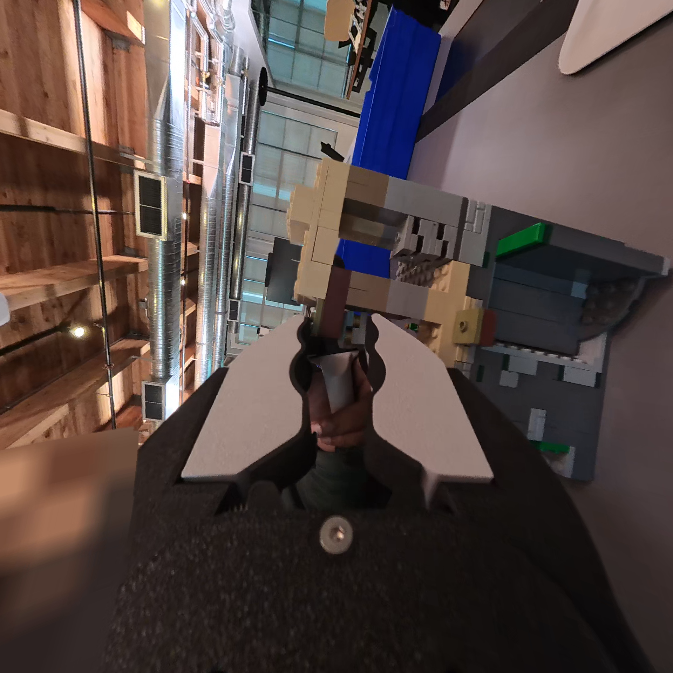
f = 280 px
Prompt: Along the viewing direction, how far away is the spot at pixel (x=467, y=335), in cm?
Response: It's 13.5 centimeters away.

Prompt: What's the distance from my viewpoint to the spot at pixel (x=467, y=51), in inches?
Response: The depth is 15.7 inches.

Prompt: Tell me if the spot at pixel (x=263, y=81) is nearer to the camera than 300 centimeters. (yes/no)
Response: No.

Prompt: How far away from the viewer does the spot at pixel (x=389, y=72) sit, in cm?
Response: It's 51.4 centimeters away.

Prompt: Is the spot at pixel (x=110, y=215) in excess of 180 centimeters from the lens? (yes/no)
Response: Yes.

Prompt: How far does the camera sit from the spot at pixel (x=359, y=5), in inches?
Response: 96.2 inches or so.

